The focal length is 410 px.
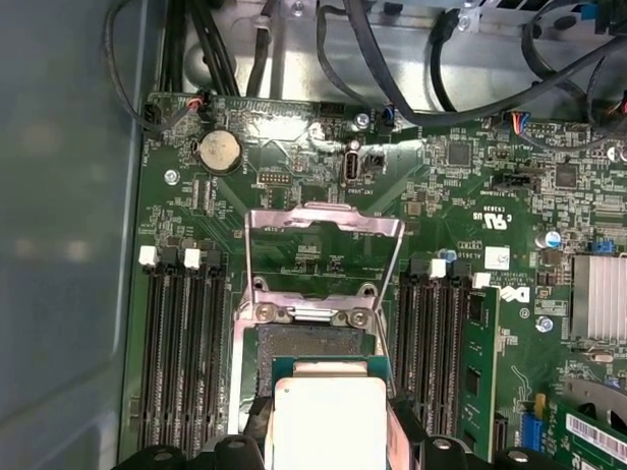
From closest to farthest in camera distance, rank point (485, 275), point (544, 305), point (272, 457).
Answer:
point (272, 457) → point (485, 275) → point (544, 305)

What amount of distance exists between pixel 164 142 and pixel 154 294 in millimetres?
77

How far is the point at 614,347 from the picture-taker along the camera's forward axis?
0.692 ft

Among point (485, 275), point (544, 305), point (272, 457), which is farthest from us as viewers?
point (544, 305)

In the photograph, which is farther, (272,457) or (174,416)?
(174,416)

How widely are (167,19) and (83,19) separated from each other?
0.290 feet

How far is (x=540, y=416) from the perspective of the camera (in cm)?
19.6

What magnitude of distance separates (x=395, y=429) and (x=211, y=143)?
15.1 centimetres

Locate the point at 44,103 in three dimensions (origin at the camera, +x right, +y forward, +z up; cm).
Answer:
(-8.4, 12.4, 4.1)

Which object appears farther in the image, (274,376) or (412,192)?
(412,192)

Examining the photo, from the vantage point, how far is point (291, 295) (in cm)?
19.9

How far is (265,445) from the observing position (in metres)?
0.118

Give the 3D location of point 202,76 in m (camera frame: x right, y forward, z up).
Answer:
(-0.062, 0.224, 0.088)

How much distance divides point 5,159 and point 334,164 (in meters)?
0.139

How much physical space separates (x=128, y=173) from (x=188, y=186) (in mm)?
29

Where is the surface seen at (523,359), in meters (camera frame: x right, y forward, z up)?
(0.109, 0.208, -0.065)

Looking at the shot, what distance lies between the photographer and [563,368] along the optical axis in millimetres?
209

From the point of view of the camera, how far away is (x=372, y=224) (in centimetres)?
15.5

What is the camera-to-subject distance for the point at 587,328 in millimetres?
202

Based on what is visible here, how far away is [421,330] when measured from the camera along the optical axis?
7.96 inches

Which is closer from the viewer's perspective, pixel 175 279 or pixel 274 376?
pixel 274 376

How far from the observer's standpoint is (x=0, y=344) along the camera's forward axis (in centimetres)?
11.2

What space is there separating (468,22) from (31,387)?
269mm
